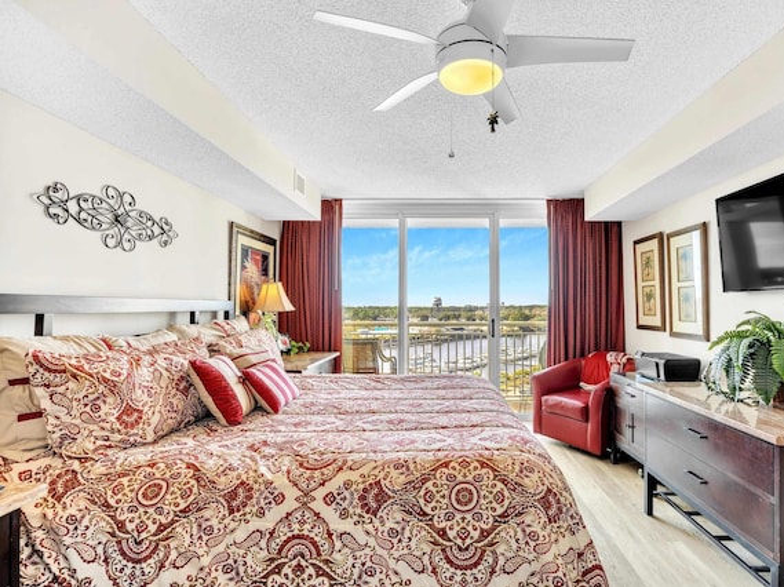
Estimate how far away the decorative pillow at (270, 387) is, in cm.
231.2
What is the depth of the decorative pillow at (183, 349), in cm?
225.8
